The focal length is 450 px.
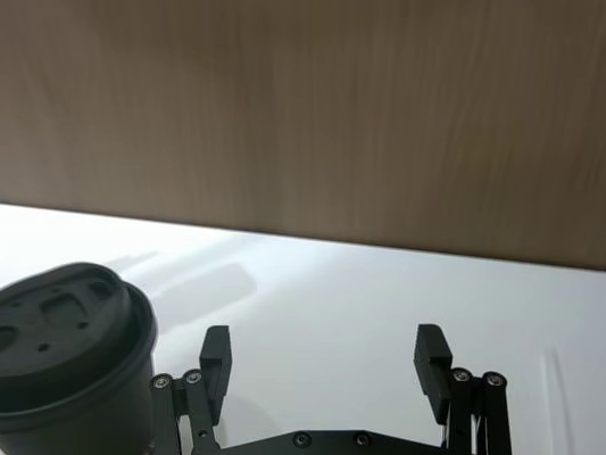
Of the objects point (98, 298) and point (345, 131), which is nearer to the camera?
point (98, 298)

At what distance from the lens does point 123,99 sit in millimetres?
445

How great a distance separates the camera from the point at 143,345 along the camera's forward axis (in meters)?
0.198

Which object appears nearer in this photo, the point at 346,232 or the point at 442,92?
the point at 442,92

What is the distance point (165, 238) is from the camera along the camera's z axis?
0.495 m

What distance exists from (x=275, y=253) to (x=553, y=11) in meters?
0.305

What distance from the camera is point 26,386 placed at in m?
0.172

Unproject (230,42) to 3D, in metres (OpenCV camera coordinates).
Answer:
(-0.063, -0.160, 0.390)

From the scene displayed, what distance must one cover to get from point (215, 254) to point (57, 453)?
0.285 m

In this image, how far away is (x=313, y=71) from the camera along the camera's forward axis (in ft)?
1.254

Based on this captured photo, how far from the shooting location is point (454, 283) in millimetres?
405

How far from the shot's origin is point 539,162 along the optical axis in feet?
1.191

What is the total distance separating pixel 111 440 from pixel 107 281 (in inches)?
3.01

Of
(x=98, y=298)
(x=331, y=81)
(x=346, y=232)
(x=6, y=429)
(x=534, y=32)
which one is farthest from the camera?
(x=346, y=232)

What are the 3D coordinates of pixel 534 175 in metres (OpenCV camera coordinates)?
(0.190, -0.042, 0.369)

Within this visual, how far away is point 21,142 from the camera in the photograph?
50.7 centimetres

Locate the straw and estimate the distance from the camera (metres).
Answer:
(557,388), 0.300 metres

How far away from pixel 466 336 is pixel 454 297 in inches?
1.85
